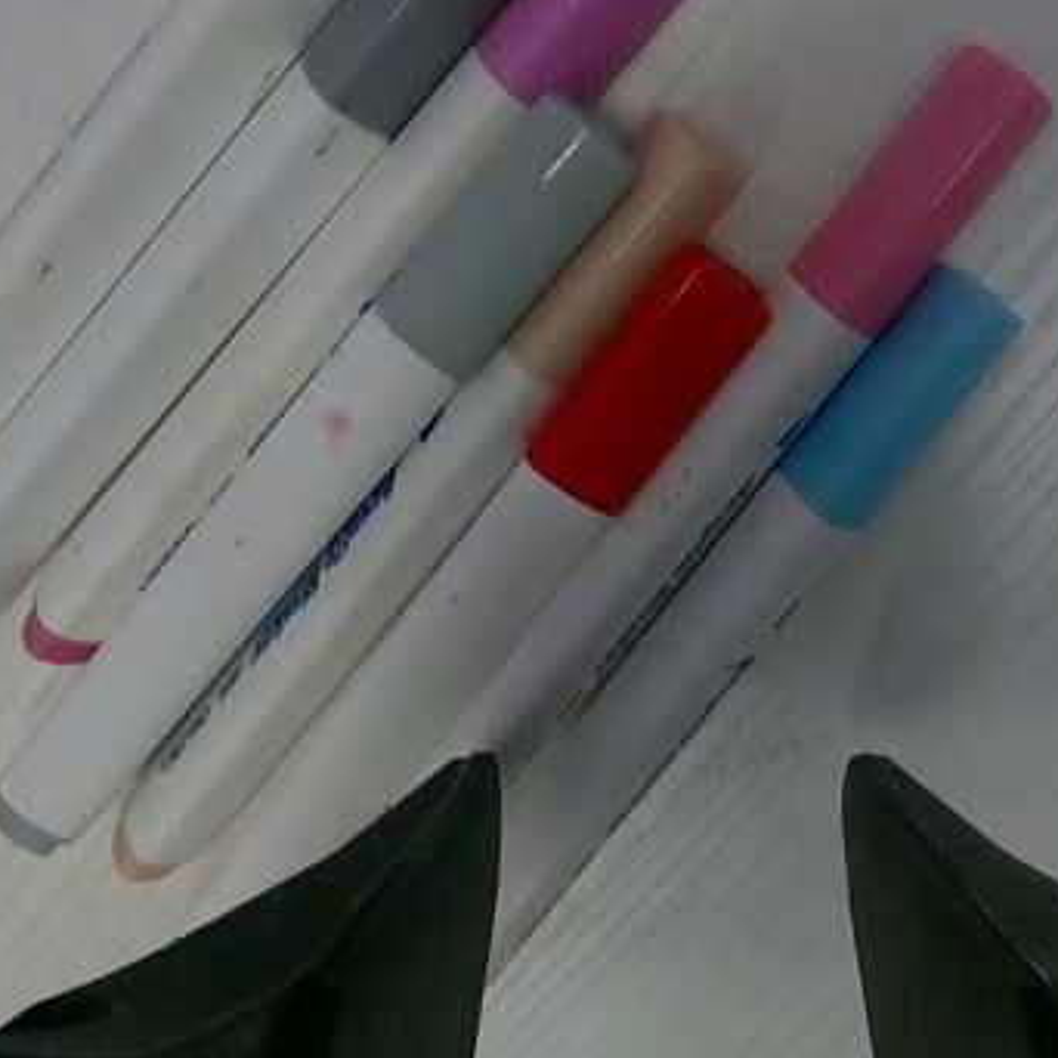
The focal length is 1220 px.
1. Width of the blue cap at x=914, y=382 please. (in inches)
Somewhere near 0.5 inches.
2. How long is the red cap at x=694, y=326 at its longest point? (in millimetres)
I'd guess 32 millimetres.
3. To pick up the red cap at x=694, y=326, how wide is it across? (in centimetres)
Probably around 1.3 centimetres.
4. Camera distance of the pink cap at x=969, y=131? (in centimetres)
13.0 centimetres.
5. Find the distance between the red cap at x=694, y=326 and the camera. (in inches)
5.3 inches, roughly.
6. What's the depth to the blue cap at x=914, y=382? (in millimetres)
Somewhere near 137 millimetres.
